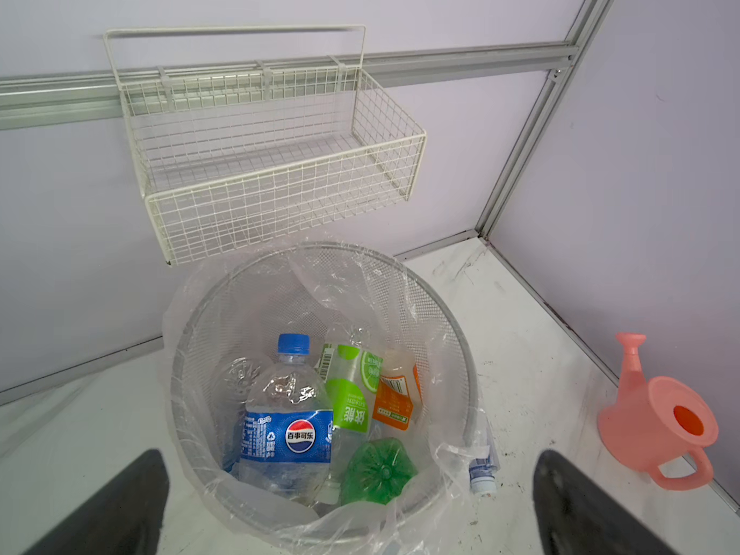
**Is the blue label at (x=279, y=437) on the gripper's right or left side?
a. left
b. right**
a. left

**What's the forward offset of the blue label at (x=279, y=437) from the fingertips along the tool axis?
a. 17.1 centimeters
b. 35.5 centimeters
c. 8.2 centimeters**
a. 17.1 centimeters

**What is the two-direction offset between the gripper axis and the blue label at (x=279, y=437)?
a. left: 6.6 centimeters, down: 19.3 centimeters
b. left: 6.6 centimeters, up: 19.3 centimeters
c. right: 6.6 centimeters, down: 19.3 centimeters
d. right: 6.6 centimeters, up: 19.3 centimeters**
a. left: 6.6 centimeters, down: 19.3 centimeters

